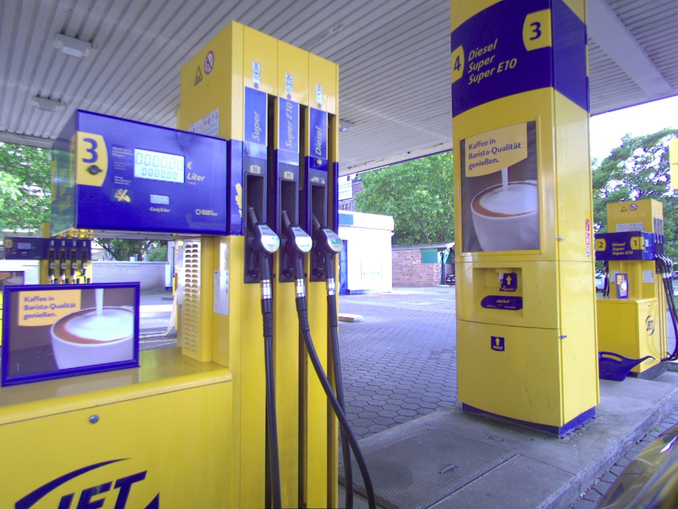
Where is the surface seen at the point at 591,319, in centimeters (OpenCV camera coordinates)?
(325, 80, 570)

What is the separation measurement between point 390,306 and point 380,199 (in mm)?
24096

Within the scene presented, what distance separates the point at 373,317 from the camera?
40.7ft

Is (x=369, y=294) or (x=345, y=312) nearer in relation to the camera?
(x=345, y=312)

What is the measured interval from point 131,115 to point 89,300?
23.8 ft

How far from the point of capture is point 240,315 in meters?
12.2

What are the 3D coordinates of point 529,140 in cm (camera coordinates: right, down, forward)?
(149, -86, 340)

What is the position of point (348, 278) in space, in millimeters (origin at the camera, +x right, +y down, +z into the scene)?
(507, 1310, 23662)

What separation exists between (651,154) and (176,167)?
102ft

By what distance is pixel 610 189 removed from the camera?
26.8 meters

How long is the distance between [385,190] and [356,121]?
41.5 metres

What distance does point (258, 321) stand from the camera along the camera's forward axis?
10.0 metres

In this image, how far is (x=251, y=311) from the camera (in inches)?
543

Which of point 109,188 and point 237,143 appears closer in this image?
point 109,188

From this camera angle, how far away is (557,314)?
49.2ft

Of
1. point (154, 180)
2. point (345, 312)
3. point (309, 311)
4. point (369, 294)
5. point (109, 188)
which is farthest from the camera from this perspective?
point (369, 294)

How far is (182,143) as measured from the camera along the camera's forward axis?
149 cm

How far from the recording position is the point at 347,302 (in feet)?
60.5

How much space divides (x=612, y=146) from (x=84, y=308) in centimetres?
2777

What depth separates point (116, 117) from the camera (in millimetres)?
1322

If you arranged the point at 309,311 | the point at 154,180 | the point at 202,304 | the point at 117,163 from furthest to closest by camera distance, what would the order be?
the point at 309,311 → the point at 202,304 → the point at 117,163 → the point at 154,180

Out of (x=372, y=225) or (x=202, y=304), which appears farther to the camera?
(x=372, y=225)

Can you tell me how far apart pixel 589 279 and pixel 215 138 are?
140 inches
